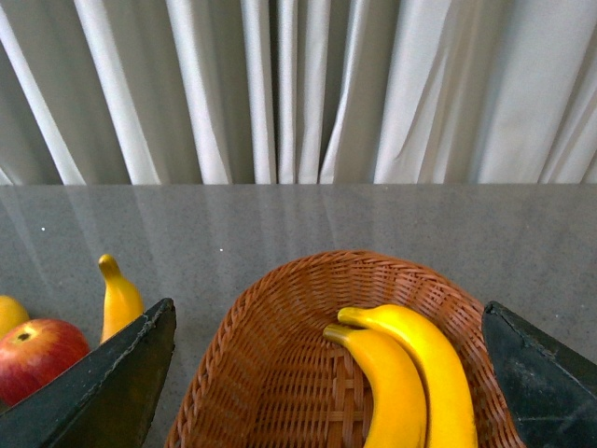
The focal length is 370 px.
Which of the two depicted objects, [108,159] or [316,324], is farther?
[108,159]

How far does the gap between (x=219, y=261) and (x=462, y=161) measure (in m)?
0.459

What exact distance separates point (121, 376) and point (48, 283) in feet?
1.596

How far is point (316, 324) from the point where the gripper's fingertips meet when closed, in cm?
29.4

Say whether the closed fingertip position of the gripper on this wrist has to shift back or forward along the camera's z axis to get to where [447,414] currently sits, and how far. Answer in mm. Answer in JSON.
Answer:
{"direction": "forward", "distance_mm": 162}

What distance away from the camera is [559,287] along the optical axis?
44.6 cm

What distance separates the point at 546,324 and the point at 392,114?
0.367 m

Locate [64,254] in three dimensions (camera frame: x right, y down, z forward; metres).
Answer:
(-0.328, 0.036, 0.517)

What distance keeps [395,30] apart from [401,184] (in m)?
0.254

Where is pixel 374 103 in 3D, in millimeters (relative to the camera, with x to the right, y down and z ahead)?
(126, -208, 613)

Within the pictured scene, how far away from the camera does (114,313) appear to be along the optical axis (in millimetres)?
342

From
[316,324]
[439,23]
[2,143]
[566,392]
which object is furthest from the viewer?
[2,143]

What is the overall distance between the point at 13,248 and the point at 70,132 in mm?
230

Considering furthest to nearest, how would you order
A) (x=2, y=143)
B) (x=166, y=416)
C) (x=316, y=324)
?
(x=2, y=143) → (x=316, y=324) → (x=166, y=416)

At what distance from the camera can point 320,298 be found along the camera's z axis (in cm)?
39.3

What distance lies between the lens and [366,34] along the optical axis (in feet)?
1.778

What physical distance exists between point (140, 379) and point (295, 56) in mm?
556

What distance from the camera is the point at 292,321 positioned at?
0.378m

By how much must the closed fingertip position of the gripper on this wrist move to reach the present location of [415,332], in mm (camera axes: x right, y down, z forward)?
(94, 69, 224)

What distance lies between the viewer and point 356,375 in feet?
1.083

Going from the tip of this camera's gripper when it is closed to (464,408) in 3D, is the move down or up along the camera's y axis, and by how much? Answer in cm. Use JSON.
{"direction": "down", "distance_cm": 10.8}

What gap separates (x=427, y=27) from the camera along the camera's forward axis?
507mm

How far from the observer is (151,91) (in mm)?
621

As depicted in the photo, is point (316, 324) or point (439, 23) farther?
point (439, 23)

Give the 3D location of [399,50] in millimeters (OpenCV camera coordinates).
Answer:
(149, -262, 543)

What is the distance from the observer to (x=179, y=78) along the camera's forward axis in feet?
2.026
